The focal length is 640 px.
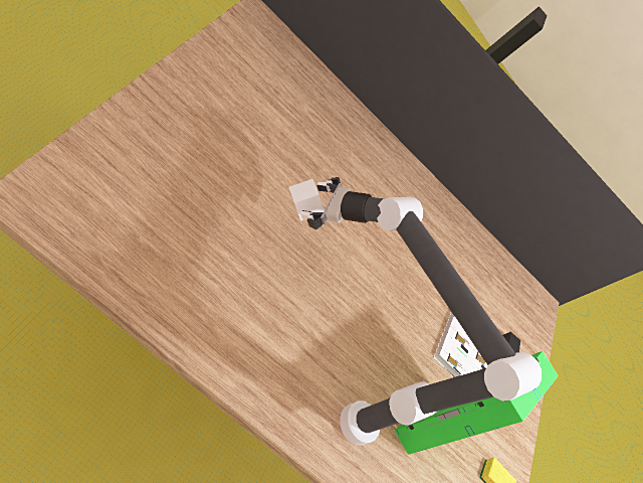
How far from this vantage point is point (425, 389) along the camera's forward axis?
1.179 m

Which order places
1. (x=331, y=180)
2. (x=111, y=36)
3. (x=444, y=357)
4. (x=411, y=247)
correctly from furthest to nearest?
(x=111, y=36) → (x=444, y=357) → (x=331, y=180) → (x=411, y=247)

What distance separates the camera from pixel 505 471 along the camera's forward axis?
4.994 feet

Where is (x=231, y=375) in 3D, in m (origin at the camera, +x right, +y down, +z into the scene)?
(-0.172, 0.258, 1.226)

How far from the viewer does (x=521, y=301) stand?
1938 millimetres

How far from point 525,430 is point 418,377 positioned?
390 millimetres

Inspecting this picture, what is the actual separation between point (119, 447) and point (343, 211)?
1078mm

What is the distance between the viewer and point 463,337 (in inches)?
65.33

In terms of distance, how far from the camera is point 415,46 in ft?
5.619

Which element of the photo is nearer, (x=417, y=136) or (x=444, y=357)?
(x=444, y=357)

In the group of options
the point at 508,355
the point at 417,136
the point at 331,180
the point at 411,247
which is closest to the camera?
the point at 508,355

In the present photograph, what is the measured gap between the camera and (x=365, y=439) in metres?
1.306

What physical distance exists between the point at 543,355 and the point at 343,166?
2.330ft

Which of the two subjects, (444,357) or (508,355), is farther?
(444,357)

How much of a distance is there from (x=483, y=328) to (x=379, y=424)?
0.322 m

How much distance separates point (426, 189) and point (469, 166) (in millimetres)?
144

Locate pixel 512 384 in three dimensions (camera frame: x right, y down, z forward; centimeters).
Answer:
(30.9, 23.1, 102.0)

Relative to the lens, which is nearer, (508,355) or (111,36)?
(508,355)

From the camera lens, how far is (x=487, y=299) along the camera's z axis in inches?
72.28

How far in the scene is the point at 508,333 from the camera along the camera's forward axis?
69.57 inches

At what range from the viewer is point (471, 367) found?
1626 mm

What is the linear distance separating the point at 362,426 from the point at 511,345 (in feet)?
2.062

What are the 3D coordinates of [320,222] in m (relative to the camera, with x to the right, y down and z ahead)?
(-0.001, -0.040, 1.352)
